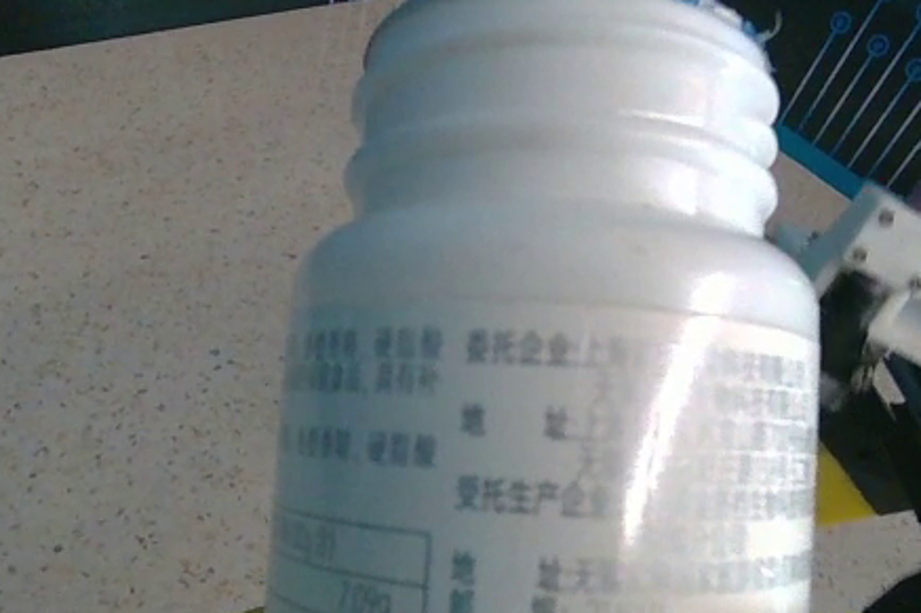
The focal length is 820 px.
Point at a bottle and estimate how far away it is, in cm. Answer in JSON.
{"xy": [542, 557], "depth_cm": 5.3}
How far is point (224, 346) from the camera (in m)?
0.38
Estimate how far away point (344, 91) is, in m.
0.55
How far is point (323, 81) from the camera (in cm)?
55.5
